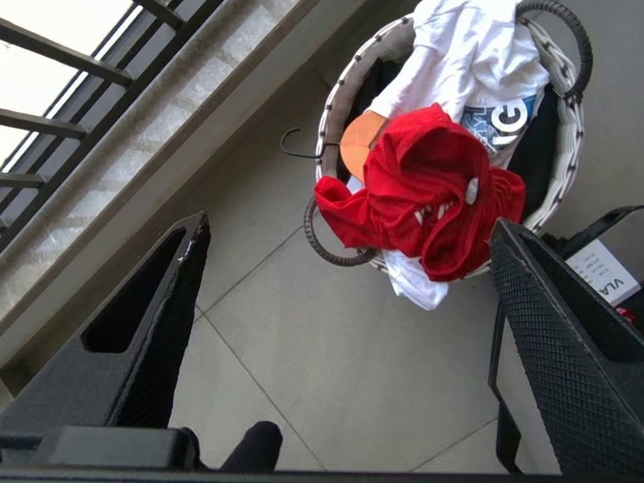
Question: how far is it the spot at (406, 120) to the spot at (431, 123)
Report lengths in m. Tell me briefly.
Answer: The spot at (406, 120) and the spot at (431, 123) sit about 0.04 m from each other.

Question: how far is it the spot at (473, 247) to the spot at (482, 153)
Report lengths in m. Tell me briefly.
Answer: The spot at (473, 247) and the spot at (482, 153) sit about 0.12 m from each other.

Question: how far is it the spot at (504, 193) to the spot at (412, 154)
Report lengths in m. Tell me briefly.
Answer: The spot at (504, 193) and the spot at (412, 154) sit about 0.14 m from each other.

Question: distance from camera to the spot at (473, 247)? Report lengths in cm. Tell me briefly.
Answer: The range from the camera to the spot at (473, 247) is 57 cm.

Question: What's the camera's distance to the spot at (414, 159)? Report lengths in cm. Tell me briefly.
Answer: From the viewpoint of this photo, the spot at (414, 159) is 58 cm away.

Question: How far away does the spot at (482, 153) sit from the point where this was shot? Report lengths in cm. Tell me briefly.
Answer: The depth of the spot at (482, 153) is 57 cm.

